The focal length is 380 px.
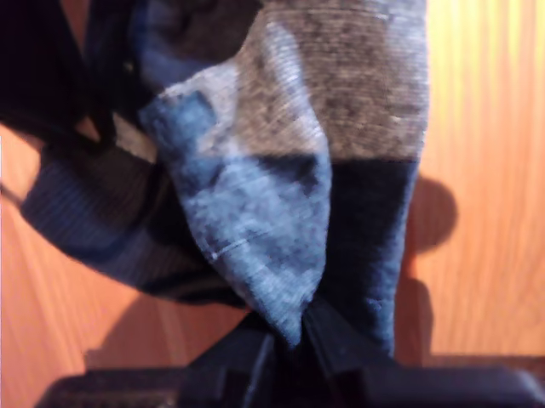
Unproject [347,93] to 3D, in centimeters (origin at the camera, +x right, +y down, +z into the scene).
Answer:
(1.8, -3.3, 10.6)

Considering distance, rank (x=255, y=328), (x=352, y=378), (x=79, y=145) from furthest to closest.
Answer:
(x=79, y=145) → (x=255, y=328) → (x=352, y=378)

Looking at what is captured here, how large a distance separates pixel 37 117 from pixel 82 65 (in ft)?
0.06

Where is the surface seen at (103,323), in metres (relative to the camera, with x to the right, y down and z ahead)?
(-0.070, 0.044, 0.152)

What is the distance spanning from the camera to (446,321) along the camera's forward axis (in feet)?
0.45

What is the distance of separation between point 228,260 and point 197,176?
0.03 m

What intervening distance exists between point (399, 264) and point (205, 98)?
0.250 ft

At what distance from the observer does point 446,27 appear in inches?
4.38

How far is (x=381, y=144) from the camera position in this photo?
108 millimetres

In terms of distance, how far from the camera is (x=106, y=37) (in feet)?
0.37

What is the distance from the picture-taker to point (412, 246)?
0.427ft

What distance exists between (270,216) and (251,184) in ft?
0.03

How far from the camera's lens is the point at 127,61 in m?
0.11

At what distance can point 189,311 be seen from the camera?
0.15 metres

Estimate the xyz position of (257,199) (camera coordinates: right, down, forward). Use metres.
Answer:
(-0.007, -0.003, 0.105)

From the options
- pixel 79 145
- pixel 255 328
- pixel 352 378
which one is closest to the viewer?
pixel 352 378

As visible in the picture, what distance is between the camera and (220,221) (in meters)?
0.10

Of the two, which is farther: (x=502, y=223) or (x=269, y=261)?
(x=502, y=223)

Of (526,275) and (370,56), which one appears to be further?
(526,275)

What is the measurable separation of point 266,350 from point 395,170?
60 millimetres

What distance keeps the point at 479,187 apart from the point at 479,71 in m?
0.04

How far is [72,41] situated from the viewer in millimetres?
102

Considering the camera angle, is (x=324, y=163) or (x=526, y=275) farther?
(x=526, y=275)
